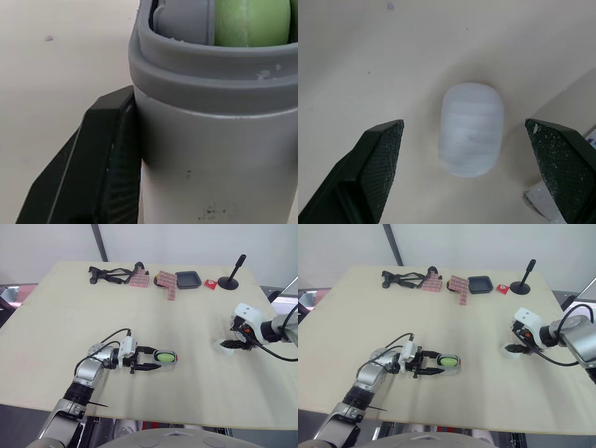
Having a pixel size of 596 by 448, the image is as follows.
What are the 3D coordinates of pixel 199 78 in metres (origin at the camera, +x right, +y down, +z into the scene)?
(0.009, -0.006, 0.071)

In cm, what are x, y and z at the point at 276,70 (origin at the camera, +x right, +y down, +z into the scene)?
(2.2, -0.7, 7.0)

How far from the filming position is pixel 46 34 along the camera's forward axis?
24.2 cm

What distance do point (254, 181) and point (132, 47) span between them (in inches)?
1.45

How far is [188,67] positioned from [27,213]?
3.6cm

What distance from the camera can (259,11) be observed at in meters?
0.081

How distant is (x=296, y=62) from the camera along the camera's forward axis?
0.231ft

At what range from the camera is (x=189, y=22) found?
80 millimetres

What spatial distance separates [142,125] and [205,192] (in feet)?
0.064

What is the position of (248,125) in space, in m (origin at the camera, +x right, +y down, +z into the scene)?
(0.018, 0.002, 0.071)

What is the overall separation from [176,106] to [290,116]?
2.1 centimetres

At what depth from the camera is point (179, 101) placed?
0.073m

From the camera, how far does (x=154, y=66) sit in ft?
0.258

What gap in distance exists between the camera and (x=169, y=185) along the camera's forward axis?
3.48 inches

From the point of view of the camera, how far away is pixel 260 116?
0.070m

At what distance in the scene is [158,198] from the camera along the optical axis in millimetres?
95

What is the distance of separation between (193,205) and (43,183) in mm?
32
